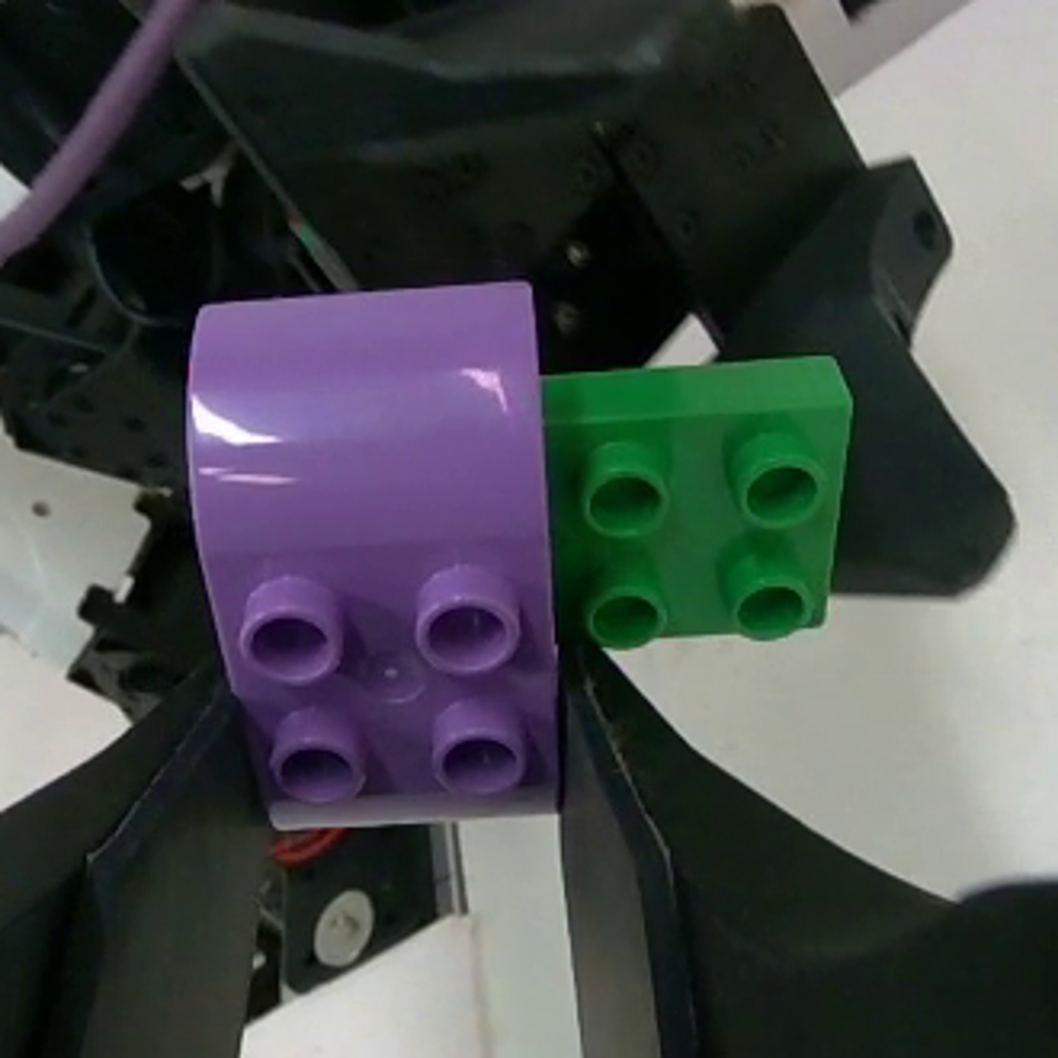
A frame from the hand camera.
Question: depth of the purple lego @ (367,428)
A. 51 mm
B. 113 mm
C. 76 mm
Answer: B

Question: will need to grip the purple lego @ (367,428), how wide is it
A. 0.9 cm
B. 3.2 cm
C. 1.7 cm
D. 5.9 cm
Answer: B

